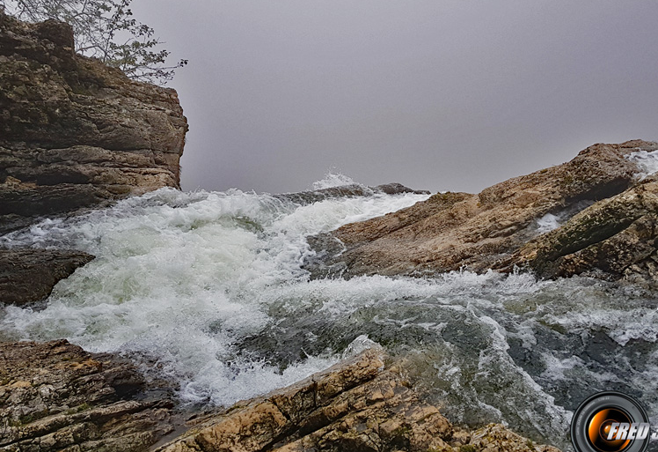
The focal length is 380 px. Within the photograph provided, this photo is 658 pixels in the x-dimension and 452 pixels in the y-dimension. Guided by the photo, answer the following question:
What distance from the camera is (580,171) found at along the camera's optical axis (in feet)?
28.6

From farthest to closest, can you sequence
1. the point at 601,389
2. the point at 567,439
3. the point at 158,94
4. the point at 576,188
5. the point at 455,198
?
the point at 158,94 → the point at 455,198 → the point at 576,188 → the point at 601,389 → the point at 567,439

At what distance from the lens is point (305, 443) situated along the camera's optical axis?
319 centimetres

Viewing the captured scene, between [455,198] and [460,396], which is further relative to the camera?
[455,198]

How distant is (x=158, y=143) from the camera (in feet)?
50.5

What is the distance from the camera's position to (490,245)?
7995mm

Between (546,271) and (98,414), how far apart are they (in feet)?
21.9

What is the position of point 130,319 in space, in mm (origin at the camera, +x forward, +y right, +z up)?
(6534, -3458, -1626)

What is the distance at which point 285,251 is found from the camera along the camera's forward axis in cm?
1044

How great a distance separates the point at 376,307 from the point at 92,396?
4005 millimetres

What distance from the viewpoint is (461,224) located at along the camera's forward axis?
948 centimetres

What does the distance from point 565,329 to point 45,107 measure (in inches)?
596

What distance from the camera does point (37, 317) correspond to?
6530 millimetres

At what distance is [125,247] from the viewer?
9.18m

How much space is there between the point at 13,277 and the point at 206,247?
391cm

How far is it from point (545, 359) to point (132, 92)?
16839mm

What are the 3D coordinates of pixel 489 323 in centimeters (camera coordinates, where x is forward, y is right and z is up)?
(517, 218, -133)

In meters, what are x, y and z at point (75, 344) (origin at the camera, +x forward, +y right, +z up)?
(5.63, -3.82, -1.78)

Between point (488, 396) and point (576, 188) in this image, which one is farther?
point (576, 188)

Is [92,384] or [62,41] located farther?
[62,41]

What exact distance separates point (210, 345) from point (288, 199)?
8924 mm

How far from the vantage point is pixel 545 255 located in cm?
669

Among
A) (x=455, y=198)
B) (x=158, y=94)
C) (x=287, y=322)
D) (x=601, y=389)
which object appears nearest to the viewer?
(x=601, y=389)
